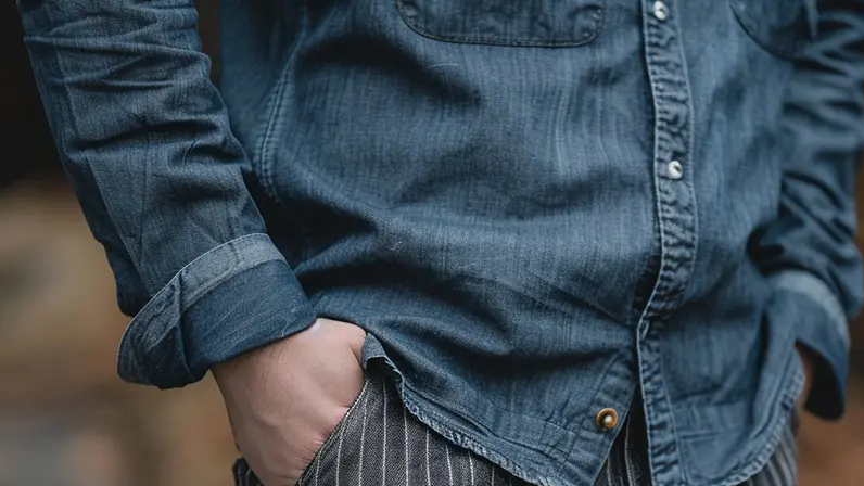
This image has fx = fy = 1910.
Is the cuff @ column 215, row 314 more distant from the camera than 0.8 m? (Y/N)
Y
Seen from the camera, which is farther off, the point at column 521, row 2 or the point at column 825, row 85?
the point at column 825, row 85
is the point at column 778, row 345 closer than 0.6 m to the camera
(Y/N)
N
Distance of the cuff @ column 215, row 314 relative to the point at column 825, row 85?
0.56 m
What's the camera's distance to the point at column 745, row 389?
1.34 m
dist the point at column 778, row 345 to the point at column 521, row 2?
0.31 m
